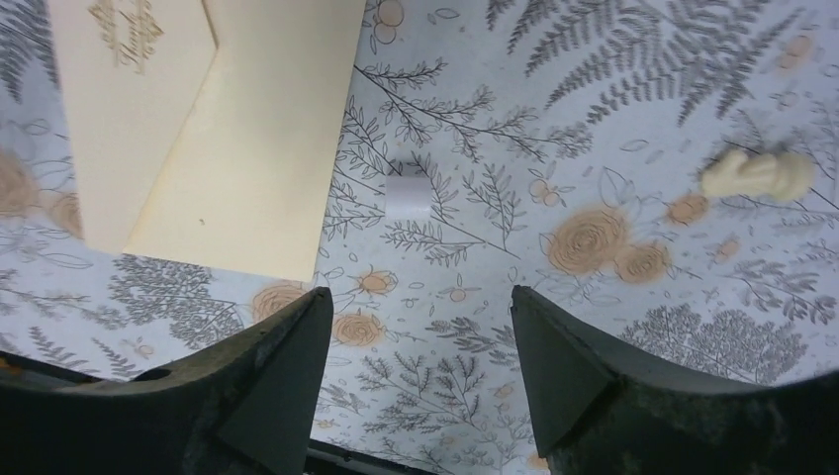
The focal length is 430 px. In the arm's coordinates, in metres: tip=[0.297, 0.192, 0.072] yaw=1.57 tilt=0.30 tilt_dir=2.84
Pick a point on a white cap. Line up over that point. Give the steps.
White cap: pixel (406, 191)
Spot straight below the gripper: (409, 205)
Gap right in the picture ≈ -0.001 m
Gap up in the picture ≈ 0.006 m
Picture right, in the arm's axes = (cos(yaw), sin(yaw)) = (cos(1.57), sin(1.57)) = (0.001, 1.000)
Picture up, in the arm's axes = (-sin(yaw), cos(yaw)) = (-1.000, 0.001)
Move = gap right × picture right + gap up × picture up = -0.001 × (0.001, 1.000) + 0.006 × (-1.000, 0.001) = (-0.006, -0.001) m
Target = tip + move = (0.297, 0.192) + (-0.006, -0.001) = (0.291, 0.191) m
Distance to move = √((-0.006)² + (-0.001)²) = 0.006 m
Already lined up (within 0.02 m)? 0.006 < 0.02, so yes
